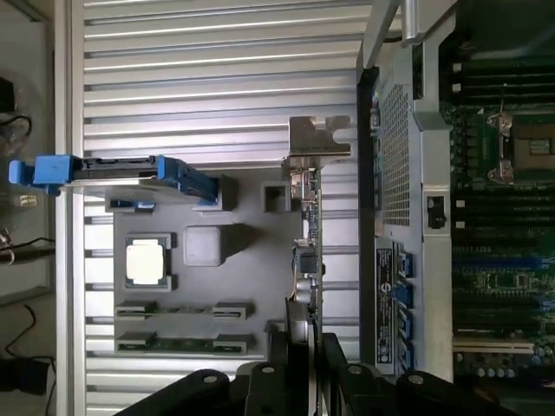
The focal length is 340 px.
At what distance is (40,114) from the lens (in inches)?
45.95

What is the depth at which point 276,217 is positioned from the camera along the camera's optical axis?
0.38 m

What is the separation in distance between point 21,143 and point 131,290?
1.12m

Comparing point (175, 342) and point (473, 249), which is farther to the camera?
point (175, 342)

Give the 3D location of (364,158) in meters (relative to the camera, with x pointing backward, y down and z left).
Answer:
(-0.359, -0.057, -0.092)

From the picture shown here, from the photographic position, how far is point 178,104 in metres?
0.40

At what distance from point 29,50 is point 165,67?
1.13 meters

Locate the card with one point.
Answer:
[308,234]

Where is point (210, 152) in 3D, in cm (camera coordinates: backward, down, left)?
(-39.3, -6.8, 7.6)

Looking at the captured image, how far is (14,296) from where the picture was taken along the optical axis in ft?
3.70

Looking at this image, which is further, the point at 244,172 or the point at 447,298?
the point at 244,172

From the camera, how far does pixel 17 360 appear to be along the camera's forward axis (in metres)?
1.31

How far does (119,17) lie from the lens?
410 mm

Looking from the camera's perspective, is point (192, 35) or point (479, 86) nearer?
point (479, 86)

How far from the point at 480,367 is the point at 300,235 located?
0.22 m

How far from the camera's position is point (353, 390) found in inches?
3.42

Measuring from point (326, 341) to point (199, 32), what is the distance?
0.39 meters

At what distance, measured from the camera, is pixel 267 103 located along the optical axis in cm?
38.9
